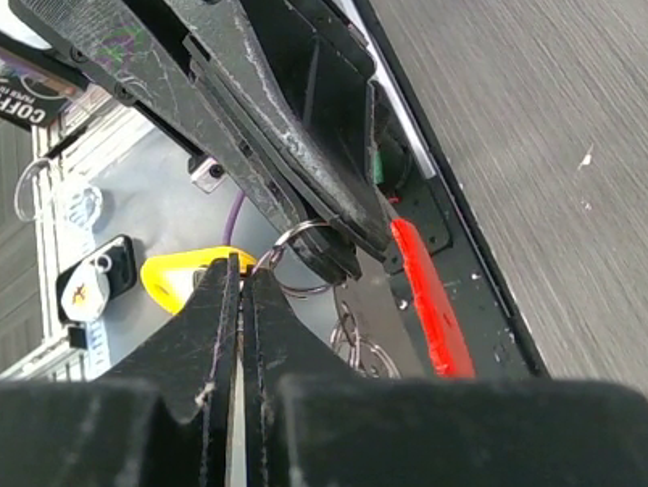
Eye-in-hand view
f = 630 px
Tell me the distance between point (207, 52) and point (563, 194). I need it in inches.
16.9 inches
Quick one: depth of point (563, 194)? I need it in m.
0.531 meters
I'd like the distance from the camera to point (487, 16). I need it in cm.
60.4 centimeters
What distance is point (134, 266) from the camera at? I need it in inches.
30.9 inches
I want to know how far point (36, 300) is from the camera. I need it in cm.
218.6 centimeters
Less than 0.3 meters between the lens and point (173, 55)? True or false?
true
